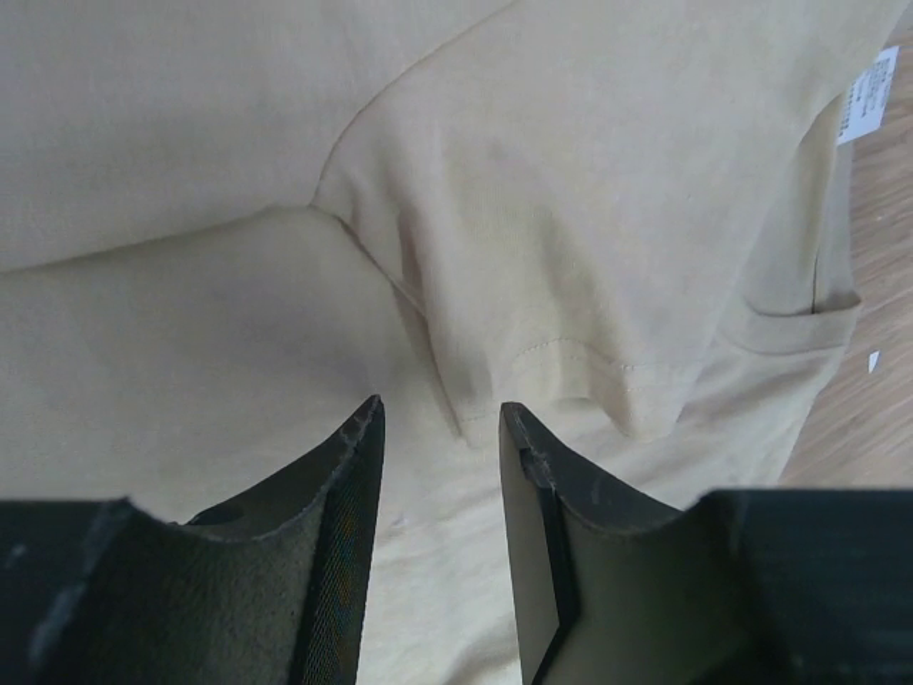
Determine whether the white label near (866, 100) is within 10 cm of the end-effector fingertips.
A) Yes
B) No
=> B
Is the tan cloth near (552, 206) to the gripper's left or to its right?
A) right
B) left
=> A
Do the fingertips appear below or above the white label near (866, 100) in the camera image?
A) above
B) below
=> B
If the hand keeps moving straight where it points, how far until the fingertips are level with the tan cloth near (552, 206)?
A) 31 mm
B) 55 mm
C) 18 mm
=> B
